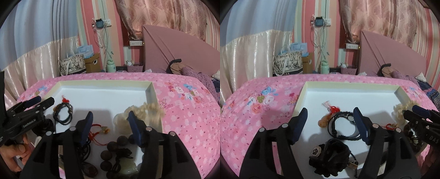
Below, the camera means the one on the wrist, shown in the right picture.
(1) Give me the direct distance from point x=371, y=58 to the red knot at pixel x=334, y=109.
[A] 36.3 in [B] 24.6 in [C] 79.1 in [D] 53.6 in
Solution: A
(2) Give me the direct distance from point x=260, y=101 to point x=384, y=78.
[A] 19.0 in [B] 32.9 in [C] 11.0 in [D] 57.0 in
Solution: A
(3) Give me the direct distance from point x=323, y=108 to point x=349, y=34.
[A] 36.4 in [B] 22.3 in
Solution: A
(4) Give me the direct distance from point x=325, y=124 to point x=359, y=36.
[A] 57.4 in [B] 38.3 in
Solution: B
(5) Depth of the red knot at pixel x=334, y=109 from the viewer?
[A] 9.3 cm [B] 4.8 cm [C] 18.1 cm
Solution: C
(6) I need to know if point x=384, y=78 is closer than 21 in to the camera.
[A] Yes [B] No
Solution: A
